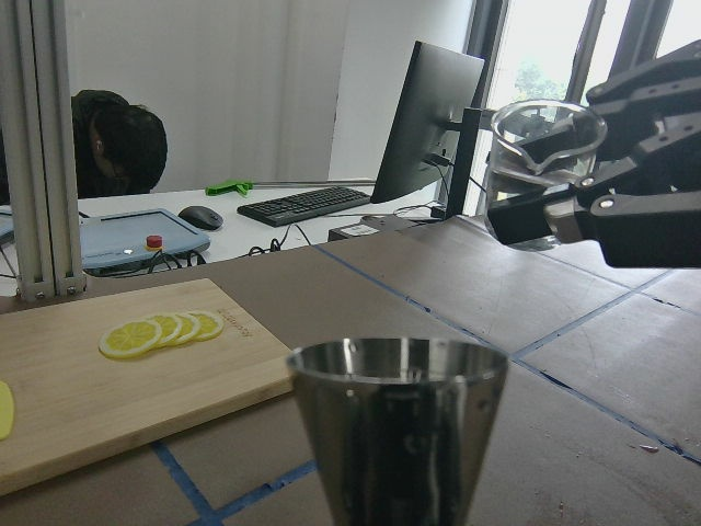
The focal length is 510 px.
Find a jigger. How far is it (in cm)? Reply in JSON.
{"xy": [398, 410], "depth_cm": 9.3}
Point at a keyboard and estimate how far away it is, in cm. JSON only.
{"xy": [276, 213], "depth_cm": 128.7}
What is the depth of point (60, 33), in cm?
50.3
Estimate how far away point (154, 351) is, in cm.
50.0
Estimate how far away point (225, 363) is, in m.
0.50
